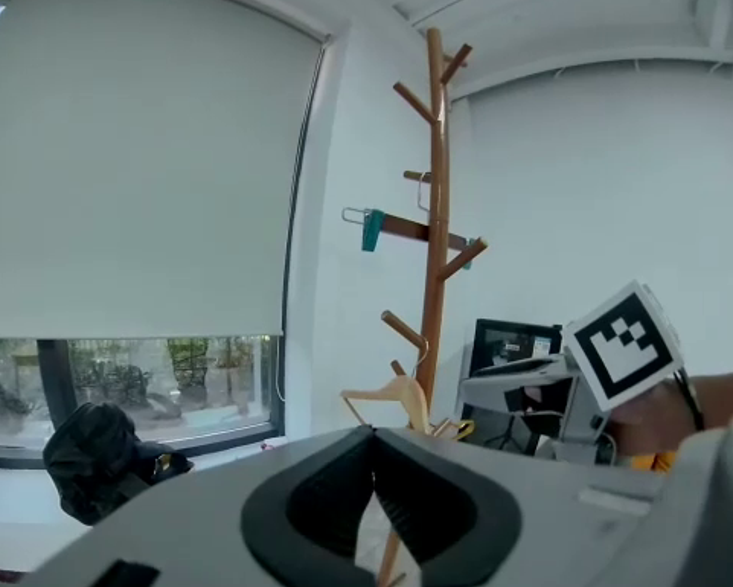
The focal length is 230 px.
Operator: Can you tell how far the point at 264,150 is from the camera (cm)? A rough figure will do.
Robot: 85
Operator: Depth difference? the point at 427,151 vs. the point at 275,415. (Unit: cm) A rough figure will do.
Robot: 30
Operator: How far is the point at 445,386 located from the point at 427,151 (cm)? A rough figure will do.
Robot: 151
